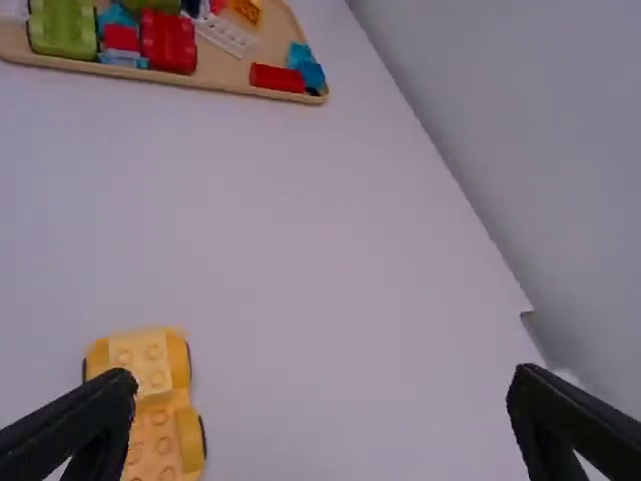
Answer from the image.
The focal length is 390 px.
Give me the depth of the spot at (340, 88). 22.5 inches.
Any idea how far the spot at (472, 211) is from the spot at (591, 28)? 8.9 inches.
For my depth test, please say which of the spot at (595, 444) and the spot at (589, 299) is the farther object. The spot at (589, 299).
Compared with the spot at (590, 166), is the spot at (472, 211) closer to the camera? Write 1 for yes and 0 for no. 0
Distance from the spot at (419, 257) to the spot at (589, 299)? 7.2 inches.
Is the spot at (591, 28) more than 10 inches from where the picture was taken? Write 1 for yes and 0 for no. 1
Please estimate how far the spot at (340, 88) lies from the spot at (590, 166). 13.2 inches.
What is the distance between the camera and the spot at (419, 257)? 16.5 inches.
